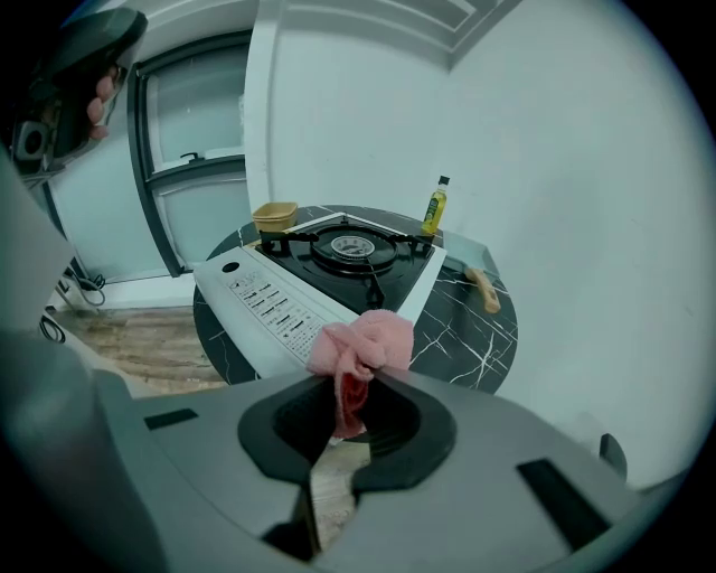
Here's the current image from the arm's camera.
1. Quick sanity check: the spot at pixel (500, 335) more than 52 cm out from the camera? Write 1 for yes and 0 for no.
0
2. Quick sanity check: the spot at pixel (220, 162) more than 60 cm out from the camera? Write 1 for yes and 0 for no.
1
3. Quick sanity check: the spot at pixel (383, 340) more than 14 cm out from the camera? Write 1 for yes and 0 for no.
0
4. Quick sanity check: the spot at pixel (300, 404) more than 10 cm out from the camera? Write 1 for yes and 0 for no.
0
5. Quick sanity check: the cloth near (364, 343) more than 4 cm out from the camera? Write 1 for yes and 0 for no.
1
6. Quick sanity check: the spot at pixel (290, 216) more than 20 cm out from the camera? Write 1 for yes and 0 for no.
1
